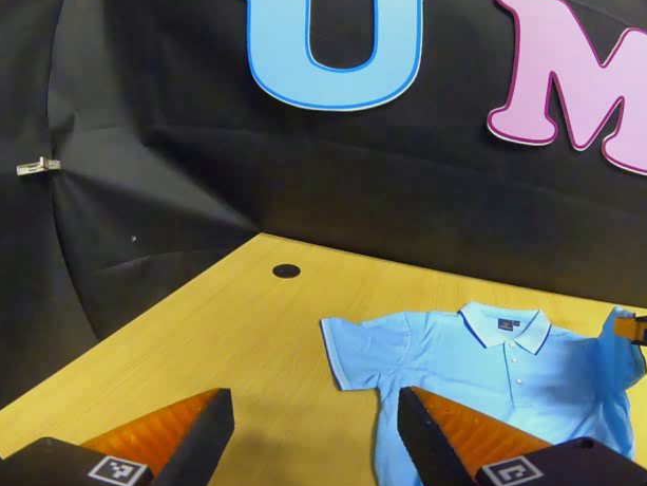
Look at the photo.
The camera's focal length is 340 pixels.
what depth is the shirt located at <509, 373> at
Roughly 370 mm

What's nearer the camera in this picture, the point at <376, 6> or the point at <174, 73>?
The point at <376, 6>

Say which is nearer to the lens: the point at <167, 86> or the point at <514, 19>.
The point at <514, 19>

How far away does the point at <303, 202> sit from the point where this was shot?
Roughly 652 mm

